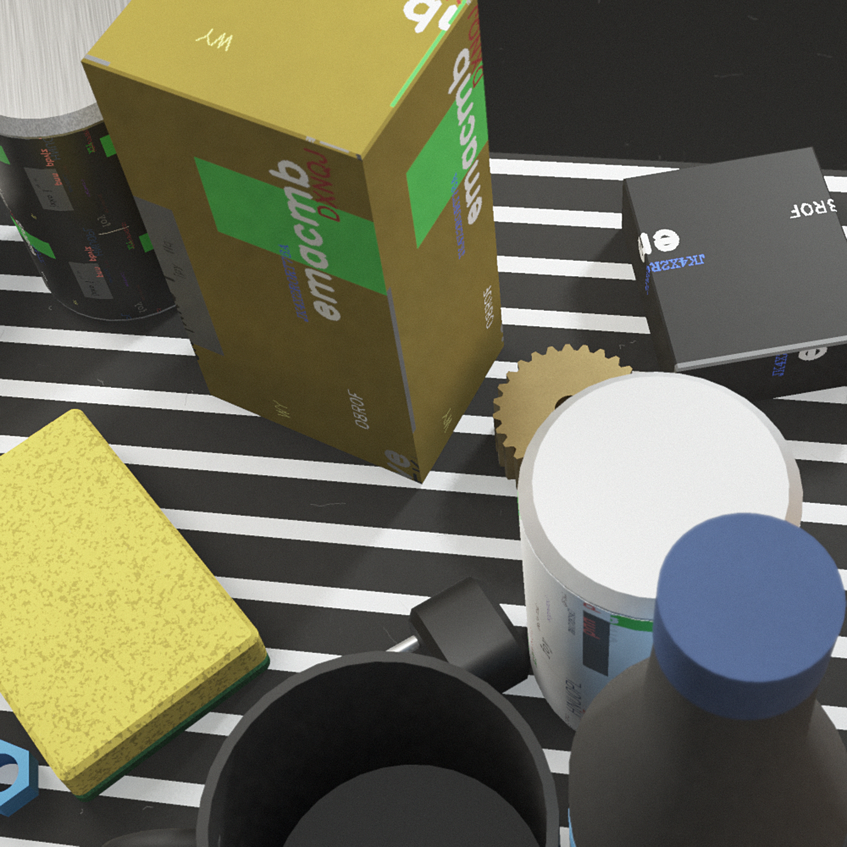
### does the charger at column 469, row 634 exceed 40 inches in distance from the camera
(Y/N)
N

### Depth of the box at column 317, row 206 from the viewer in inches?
16.1 inches

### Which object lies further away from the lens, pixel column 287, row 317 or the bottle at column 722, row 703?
pixel column 287, row 317

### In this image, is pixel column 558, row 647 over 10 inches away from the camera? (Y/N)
Y

